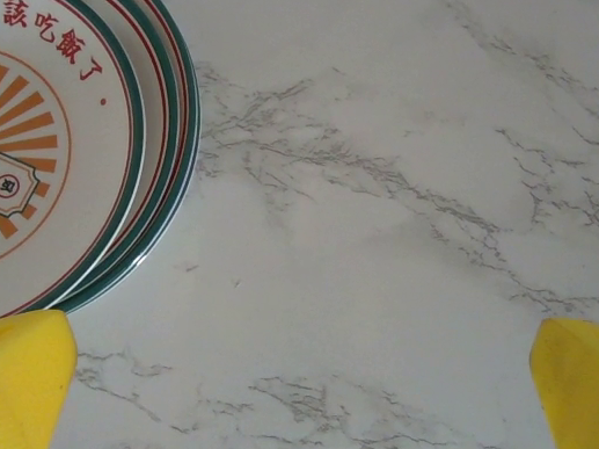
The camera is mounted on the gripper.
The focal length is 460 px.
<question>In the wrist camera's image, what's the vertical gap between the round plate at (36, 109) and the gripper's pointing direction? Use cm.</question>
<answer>0.2 centimeters up</answer>
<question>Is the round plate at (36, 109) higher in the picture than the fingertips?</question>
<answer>Yes</answer>
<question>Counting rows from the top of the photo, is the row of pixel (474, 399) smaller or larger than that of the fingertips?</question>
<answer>Larger</answer>
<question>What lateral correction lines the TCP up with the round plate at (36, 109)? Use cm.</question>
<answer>13.1 centimeters left</answer>
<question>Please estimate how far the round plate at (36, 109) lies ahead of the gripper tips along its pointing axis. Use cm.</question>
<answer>Approx. 14.1 centimeters</answer>
